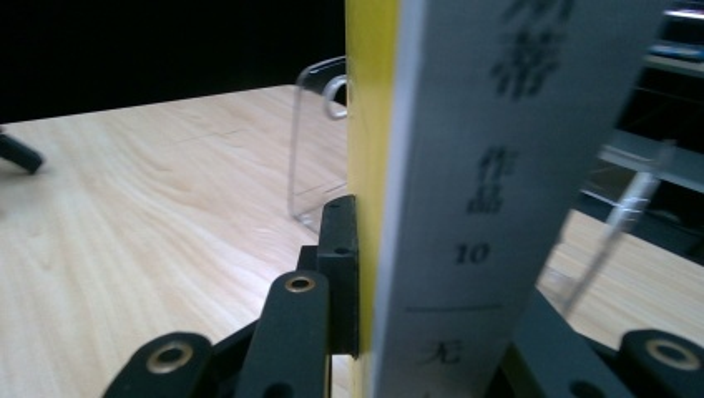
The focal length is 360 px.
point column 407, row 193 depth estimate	3.9 centimeters
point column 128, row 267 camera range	28.1 centimeters
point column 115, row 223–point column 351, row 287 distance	32.4 centimeters
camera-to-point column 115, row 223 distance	32.4 centimeters
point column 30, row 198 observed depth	34.3 centimeters
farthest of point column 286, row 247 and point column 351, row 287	point column 286, row 247
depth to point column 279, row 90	69.6 centimeters
